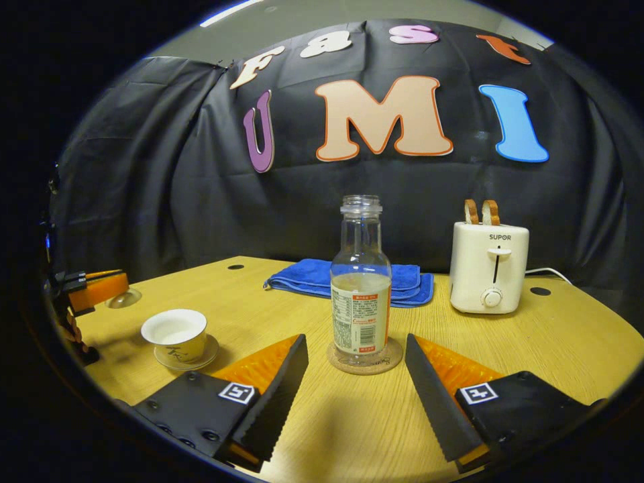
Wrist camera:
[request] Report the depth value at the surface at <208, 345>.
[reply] approx. 0.207 meters
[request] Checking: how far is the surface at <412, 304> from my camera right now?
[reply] approx. 0.349 meters
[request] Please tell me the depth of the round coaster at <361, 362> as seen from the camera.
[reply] approx. 0.196 meters
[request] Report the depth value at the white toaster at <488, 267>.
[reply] approx. 0.249 meters
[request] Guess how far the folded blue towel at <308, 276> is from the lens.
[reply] approx. 0.509 meters
